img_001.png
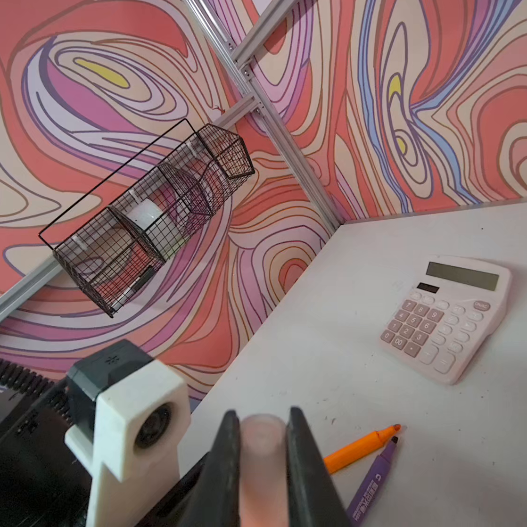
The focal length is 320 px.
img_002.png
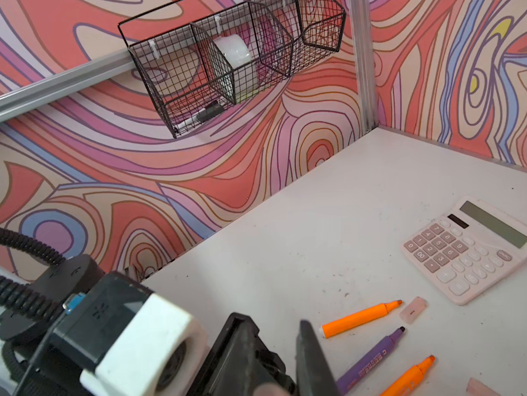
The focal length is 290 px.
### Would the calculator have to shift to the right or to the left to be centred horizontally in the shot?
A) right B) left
B)

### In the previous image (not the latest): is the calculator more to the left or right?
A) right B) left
A)

